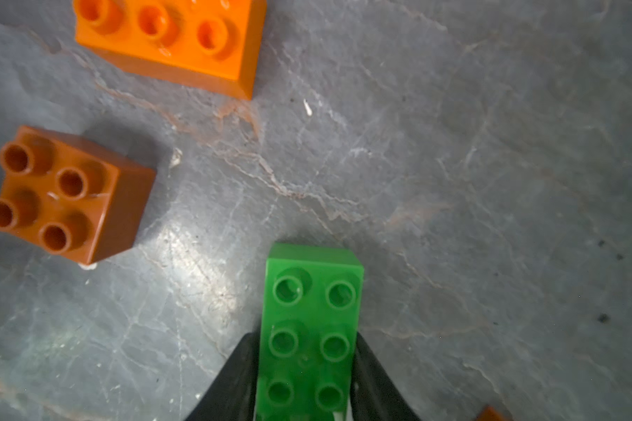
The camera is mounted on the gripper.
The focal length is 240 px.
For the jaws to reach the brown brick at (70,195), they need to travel 2.7 inches left, 2.4 inches up and 0.0 inches back.
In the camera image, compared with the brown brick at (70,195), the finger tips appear lower.
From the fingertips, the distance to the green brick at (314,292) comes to 1.2 inches.
